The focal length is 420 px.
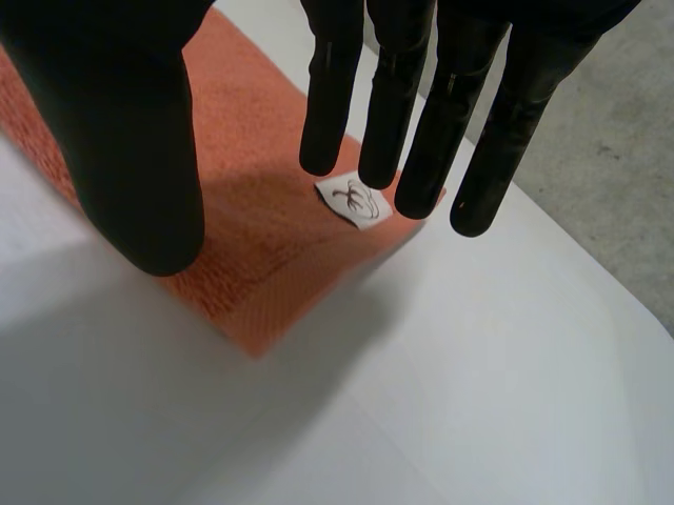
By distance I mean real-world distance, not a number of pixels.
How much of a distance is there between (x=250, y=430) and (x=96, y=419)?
38 mm

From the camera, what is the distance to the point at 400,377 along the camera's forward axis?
163 millimetres

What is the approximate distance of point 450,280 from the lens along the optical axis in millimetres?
243

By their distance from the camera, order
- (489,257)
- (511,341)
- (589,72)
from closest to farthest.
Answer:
(511,341)
(489,257)
(589,72)

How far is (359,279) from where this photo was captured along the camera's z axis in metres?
0.190

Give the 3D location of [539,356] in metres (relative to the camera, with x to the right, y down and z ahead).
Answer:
(0.126, 0.065, 0.251)

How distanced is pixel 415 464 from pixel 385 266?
0.311 ft

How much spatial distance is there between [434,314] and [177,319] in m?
0.130

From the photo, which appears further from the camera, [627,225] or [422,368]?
[627,225]

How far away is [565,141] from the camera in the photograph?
0.564 metres

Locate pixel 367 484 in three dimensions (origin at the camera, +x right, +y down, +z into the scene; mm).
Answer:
(10, 71, 124)

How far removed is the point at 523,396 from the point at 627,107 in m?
0.488

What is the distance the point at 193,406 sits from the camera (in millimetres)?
108

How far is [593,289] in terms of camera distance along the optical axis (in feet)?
1.446

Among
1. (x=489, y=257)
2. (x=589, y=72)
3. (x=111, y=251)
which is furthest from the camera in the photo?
(x=589, y=72)

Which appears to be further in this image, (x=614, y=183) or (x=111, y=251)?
(x=614, y=183)

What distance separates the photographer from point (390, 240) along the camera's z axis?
0.753 ft

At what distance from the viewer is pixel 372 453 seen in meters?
0.133

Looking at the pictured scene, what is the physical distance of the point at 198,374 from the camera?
0.115 metres

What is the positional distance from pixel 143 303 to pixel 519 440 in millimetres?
168

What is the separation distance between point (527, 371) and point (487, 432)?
0.069 m

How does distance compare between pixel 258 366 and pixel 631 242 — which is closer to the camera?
pixel 258 366

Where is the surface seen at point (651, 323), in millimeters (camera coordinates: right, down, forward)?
(403, 94, 521)
